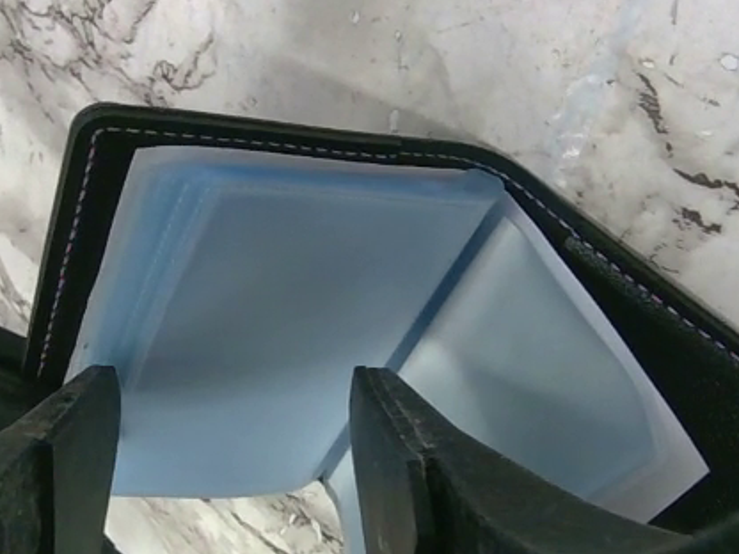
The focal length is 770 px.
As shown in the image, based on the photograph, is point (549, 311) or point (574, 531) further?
point (549, 311)

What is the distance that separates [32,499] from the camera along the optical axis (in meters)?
0.086

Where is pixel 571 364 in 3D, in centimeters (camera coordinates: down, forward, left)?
(1.6, 14.3, -3.5)

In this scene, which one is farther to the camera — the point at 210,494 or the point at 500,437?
the point at 210,494

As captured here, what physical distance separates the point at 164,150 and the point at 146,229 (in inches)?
0.55

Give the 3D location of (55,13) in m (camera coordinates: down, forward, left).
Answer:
(-0.084, 0.234, 0.099)

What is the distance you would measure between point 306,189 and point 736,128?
0.224 ft

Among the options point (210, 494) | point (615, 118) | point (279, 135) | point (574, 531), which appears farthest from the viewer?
point (210, 494)

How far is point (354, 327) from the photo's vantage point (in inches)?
6.02

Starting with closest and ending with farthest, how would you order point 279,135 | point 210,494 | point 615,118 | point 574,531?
point 574,531
point 279,135
point 615,118
point 210,494

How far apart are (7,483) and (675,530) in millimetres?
116

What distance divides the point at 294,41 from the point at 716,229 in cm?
9.8

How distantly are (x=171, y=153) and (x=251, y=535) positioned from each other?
6.57 inches

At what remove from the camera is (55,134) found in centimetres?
25.2

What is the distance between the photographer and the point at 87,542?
0.363 feet

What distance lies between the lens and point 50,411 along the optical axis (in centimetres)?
11.0

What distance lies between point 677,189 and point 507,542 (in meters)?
0.090

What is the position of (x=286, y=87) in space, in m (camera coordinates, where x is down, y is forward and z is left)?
(-0.045, 0.183, 0.020)

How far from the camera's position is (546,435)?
0.493ft

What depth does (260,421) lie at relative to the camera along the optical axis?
6.59 inches

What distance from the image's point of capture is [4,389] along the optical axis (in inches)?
5.49

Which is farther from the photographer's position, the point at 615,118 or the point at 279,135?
the point at 615,118

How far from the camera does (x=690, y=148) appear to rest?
0.438 ft
